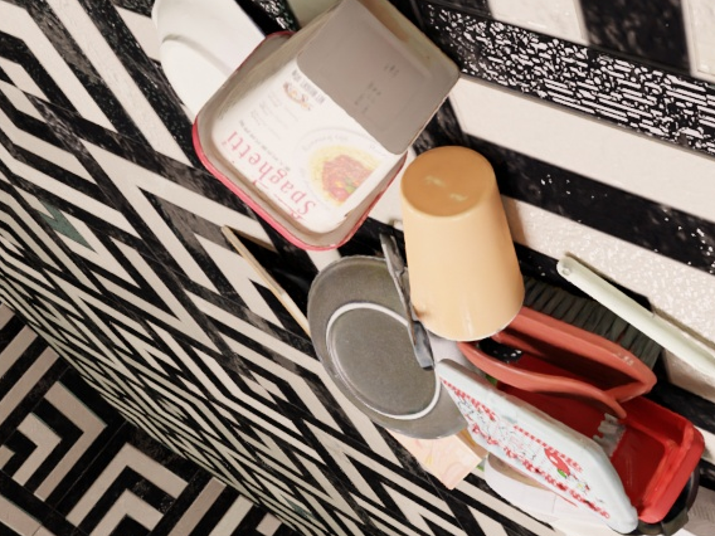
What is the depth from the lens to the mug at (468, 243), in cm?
74.3
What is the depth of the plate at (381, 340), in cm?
95.9
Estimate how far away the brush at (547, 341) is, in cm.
78.8
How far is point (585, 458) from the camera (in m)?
0.77
